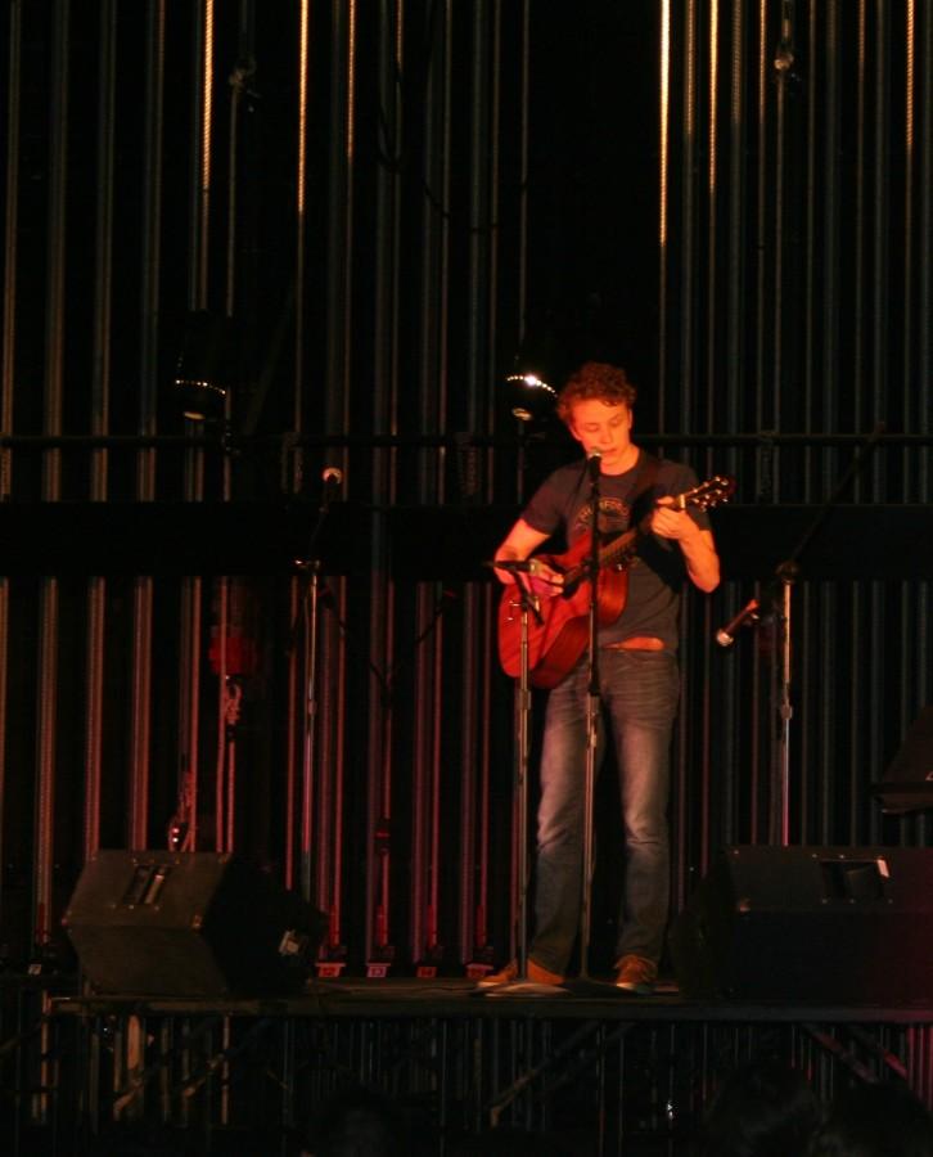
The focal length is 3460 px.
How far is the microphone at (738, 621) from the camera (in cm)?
1050.3
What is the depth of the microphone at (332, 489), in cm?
1144.4
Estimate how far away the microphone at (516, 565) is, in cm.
1045.1
